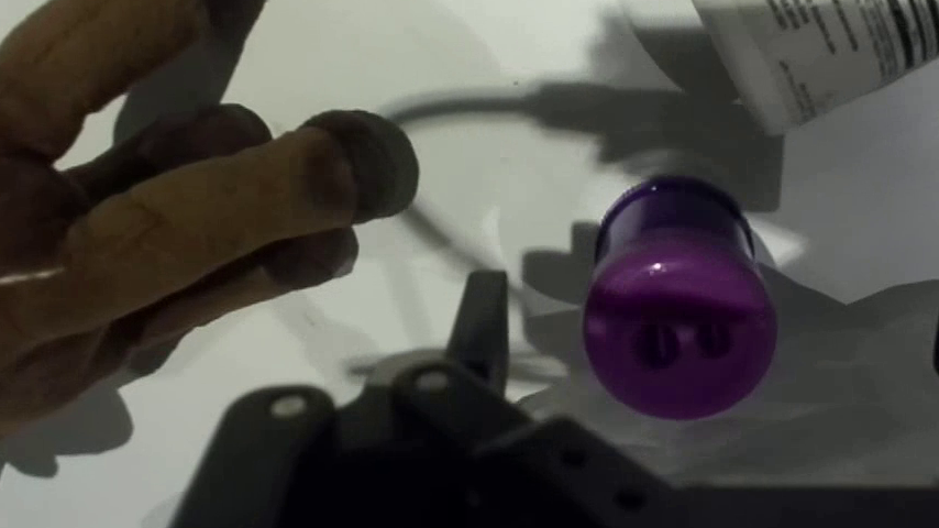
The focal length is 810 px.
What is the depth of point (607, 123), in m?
0.23
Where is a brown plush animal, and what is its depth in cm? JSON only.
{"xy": [45, 270], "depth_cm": 17.2}
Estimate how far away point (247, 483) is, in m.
0.09
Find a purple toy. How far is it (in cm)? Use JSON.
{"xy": [681, 317], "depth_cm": 18.0}
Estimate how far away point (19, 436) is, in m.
0.28
